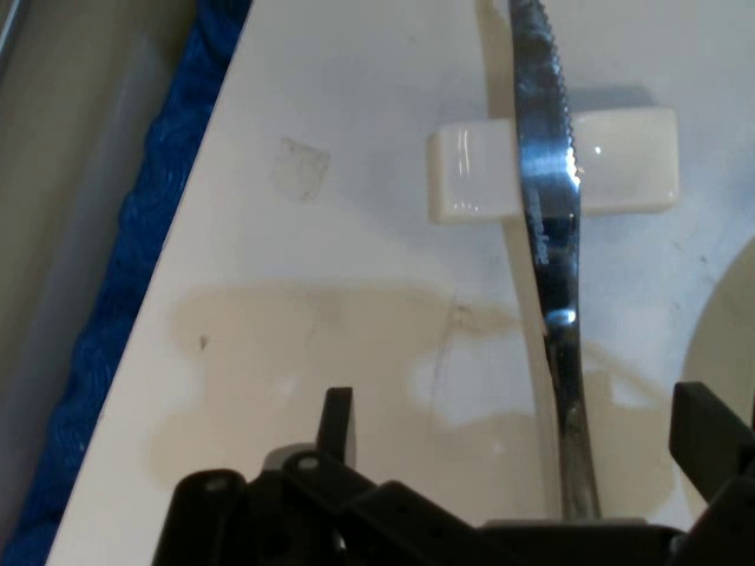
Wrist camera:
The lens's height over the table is 9.7 in.
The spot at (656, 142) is 0.6 in above the table.
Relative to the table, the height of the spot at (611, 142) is 0.6 in.
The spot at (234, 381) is 0.0 in above the table.
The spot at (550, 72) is 0.7 in above the table.
